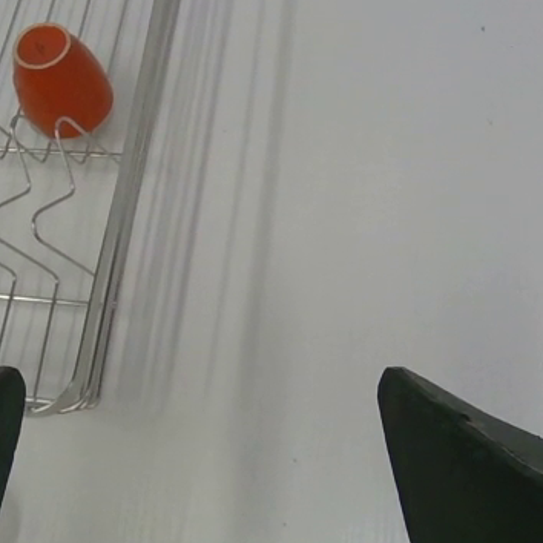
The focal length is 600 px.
- Would pushing the cup toward the gripper mean moving it rightward in the camera's view?
= yes
- If the gripper moved sideways into the cup, which side of the gripper, right or left, would trail behind the contact, as the camera sees it?
= right
